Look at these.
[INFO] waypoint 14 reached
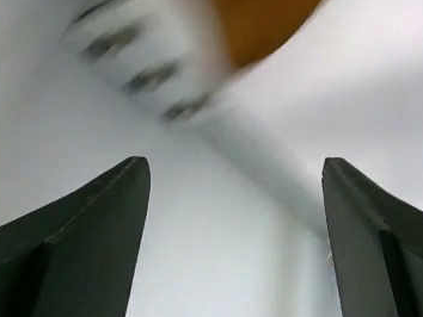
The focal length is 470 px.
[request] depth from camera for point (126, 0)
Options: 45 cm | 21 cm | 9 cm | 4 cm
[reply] 21 cm
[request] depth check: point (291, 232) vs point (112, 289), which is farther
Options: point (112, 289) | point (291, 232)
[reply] point (291, 232)
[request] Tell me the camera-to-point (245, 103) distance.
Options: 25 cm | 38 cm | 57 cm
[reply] 25 cm
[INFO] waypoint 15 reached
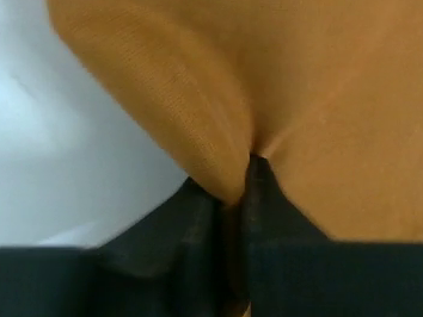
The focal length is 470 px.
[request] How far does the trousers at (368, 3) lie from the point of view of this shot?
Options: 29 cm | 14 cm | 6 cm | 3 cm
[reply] 14 cm
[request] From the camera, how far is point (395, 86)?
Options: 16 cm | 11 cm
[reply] 16 cm
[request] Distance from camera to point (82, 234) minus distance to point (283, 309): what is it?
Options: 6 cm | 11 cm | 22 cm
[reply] 11 cm
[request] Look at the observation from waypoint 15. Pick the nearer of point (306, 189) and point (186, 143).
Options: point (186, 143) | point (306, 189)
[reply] point (186, 143)
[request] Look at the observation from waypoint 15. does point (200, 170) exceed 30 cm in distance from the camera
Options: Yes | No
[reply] No
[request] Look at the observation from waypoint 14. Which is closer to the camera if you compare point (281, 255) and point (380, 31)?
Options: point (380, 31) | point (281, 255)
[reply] point (380, 31)
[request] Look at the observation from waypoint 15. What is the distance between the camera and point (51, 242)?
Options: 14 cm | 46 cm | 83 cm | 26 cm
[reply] 14 cm
